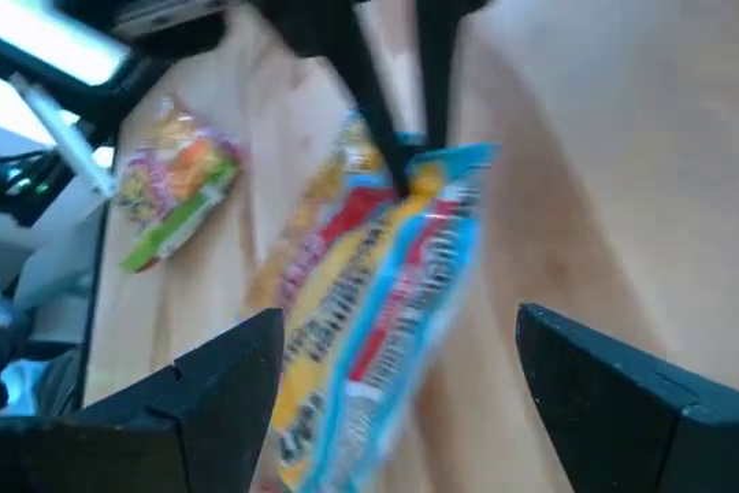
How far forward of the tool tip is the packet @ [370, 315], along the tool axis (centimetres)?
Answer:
3 centimetres
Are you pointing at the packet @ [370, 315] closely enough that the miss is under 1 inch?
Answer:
Yes
